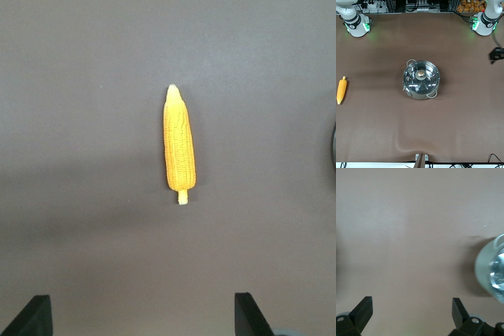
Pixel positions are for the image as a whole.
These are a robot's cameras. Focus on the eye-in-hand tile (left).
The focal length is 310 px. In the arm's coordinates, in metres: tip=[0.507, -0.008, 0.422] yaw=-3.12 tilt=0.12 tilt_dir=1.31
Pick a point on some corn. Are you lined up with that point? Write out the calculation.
Corn: pixel (179, 142)
Going straight down, the gripper lands at: (164, 164)
Offset right in the picture ≈ 0.027 m
Offset up in the picture ≈ 0.042 m
Picture right, in the arm's axes = (cos(yaw), sin(yaw)) = (cos(-3.12), sin(-3.12)) = (-1.000, -0.022)
Picture up, in the arm's axes = (-sin(yaw), cos(yaw)) = (0.022, -1.000)
Move = offset right · picture right + offset up · picture up = 0.027 · (-1.000, -0.022) + 0.042 · (0.022, -1.000) = (-0.026, -0.043) m
Goal = tip + move = (0.507, -0.008) + (-0.026, -0.043) = (0.481, -0.051) m
Distance to move = √((-0.026)² + (-0.043)²) = 0.050 m
Lined up (within 0.02 m)? 0.050 ≥ 0.02, so no
